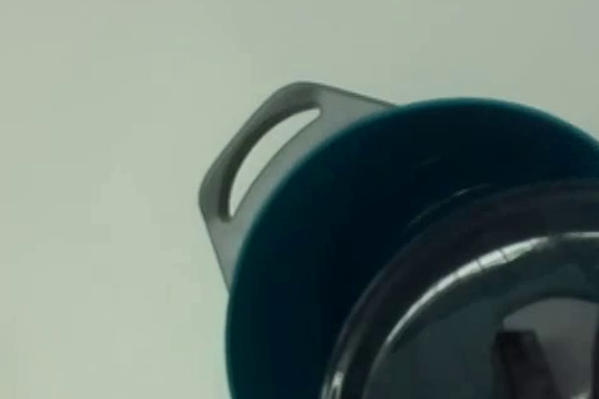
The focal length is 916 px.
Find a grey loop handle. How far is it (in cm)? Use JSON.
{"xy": [345, 109], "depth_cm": 22.4}
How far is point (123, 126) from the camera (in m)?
0.34
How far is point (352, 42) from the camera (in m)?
0.32
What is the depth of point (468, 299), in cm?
19.0
